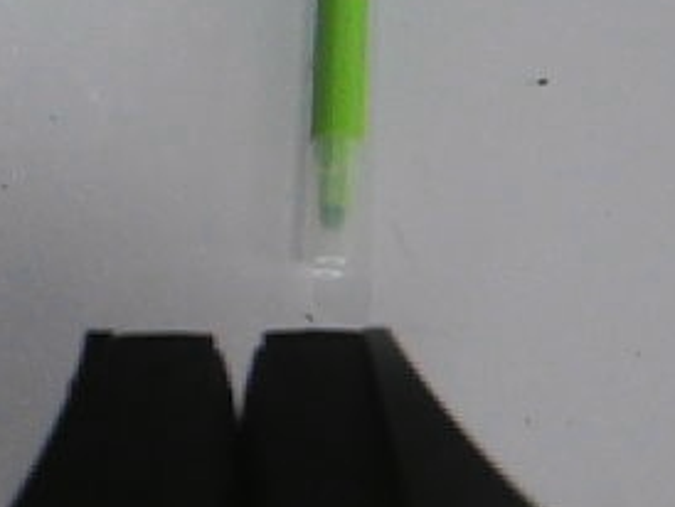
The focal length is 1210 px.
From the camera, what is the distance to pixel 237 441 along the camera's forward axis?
0.336ft

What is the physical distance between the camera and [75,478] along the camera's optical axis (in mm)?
93

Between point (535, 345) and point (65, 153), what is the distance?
0.14 metres

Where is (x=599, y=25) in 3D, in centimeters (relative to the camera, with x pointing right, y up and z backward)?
(8.1, 7.0, -37.8)

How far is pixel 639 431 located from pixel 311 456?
261 mm

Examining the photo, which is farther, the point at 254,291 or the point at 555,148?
the point at 555,148

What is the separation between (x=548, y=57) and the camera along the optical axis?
1.223 ft

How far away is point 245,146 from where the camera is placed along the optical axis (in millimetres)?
353

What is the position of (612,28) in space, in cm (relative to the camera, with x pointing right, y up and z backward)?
(8.4, 7.0, -37.8)

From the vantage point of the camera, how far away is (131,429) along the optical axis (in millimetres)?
99

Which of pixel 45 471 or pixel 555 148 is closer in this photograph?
pixel 45 471

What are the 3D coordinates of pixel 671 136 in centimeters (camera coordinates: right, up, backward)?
(9.8, 3.5, -37.1)

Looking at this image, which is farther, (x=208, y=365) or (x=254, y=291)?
(x=254, y=291)

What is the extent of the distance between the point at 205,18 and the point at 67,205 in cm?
7.2

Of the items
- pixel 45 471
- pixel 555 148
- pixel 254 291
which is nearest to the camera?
pixel 45 471

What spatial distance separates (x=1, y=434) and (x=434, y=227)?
0.436 feet

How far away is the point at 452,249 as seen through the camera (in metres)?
0.35

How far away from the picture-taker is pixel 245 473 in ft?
0.33

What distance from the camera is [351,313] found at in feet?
1.13

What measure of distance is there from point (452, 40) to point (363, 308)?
89mm

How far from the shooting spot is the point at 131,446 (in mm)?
97

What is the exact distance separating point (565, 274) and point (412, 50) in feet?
0.26

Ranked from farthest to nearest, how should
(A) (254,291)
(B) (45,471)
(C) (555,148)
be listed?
(C) (555,148) → (A) (254,291) → (B) (45,471)
